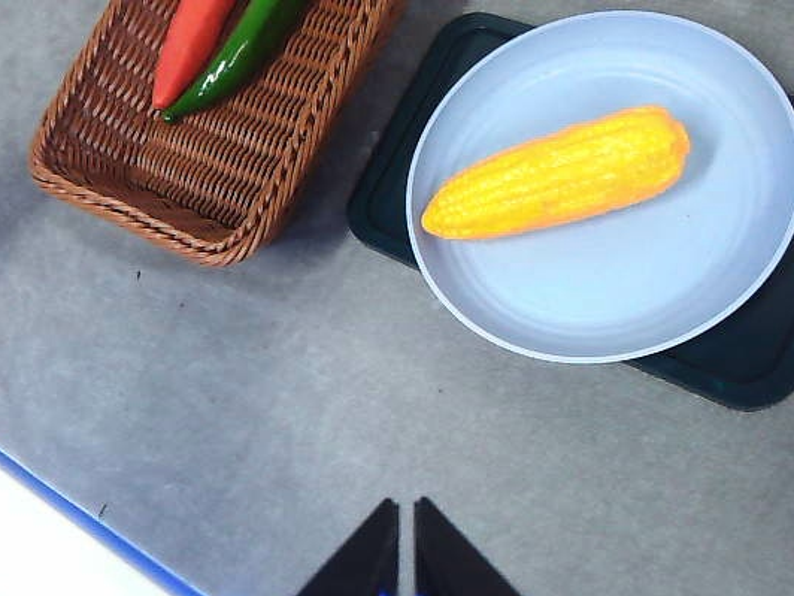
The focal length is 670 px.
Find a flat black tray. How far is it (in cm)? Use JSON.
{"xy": [749, 360], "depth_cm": 33.0}
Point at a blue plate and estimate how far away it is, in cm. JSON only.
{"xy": [629, 284], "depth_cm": 35.3}
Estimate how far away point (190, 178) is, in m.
0.45
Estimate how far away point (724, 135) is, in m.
0.35
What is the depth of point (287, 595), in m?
0.38
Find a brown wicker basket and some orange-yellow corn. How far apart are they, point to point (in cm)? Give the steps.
Brown wicker basket: at (203, 166), depth ≈ 45.0 cm
Orange-yellow corn: at (558, 172), depth ≈ 33.5 cm
Difference in the image plane ≈ 21.3 cm
Depth difference = 45.0 − 33.5 = 11.5 cm
Distance = √(difference in the image plane² + depth difference²) = √(21.3² + 11.5²) = 24.2 cm
